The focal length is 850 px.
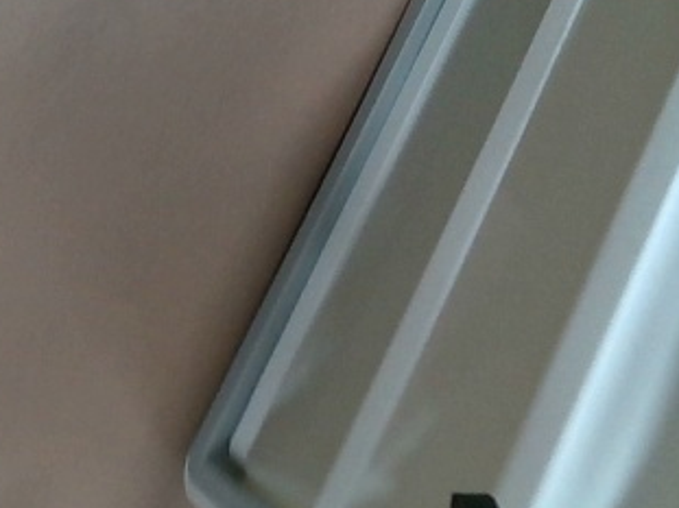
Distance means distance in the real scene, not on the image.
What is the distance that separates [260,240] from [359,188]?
43 millimetres

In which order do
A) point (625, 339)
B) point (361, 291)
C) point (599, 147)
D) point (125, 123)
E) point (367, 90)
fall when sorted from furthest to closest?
point (367, 90) > point (361, 291) > point (125, 123) > point (599, 147) > point (625, 339)

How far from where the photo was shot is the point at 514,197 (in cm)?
26.5

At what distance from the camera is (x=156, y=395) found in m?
0.31

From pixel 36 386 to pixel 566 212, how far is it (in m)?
0.18

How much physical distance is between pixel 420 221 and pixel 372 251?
0.074 ft

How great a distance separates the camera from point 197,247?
309mm

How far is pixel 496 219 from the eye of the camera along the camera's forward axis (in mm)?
265

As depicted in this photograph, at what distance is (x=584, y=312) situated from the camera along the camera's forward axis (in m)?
0.22

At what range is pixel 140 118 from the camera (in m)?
0.29

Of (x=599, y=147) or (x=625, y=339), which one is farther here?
(x=599, y=147)

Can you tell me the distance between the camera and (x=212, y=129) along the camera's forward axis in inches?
12.02

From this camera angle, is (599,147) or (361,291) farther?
(361,291)

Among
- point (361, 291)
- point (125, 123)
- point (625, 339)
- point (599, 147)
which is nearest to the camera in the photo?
point (625, 339)

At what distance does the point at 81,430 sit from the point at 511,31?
8.41 inches

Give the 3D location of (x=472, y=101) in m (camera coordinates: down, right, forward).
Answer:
(-0.056, 0.048, 0.313)

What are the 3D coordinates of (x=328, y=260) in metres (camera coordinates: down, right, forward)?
(0.002, -0.005, 0.325)

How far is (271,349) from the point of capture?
1.061 feet

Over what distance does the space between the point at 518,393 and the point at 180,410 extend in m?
0.13

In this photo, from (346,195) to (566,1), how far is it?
0.352 feet

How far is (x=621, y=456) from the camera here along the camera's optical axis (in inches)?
8.70

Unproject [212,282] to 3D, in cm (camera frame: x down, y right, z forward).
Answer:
(1.0, -4.8, 31.5)

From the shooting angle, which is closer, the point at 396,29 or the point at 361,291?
the point at 361,291
